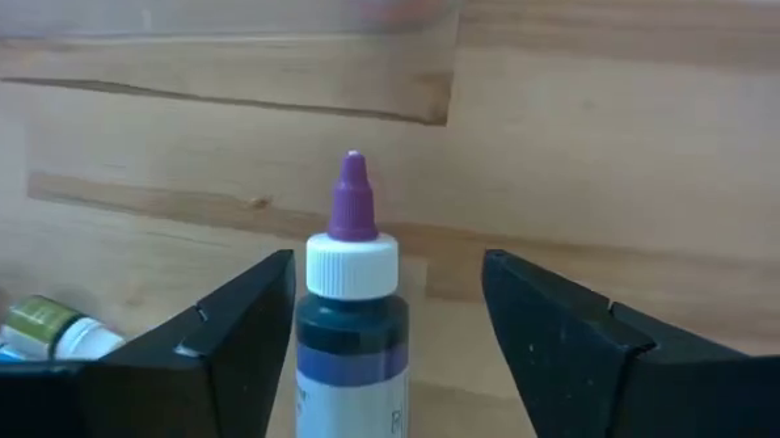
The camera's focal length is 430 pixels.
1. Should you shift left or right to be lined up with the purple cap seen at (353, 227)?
Left, no doubt.
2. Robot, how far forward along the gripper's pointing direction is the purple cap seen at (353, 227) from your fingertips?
About 0.4 in.
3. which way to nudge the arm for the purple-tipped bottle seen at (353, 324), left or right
Going by the photo, left.
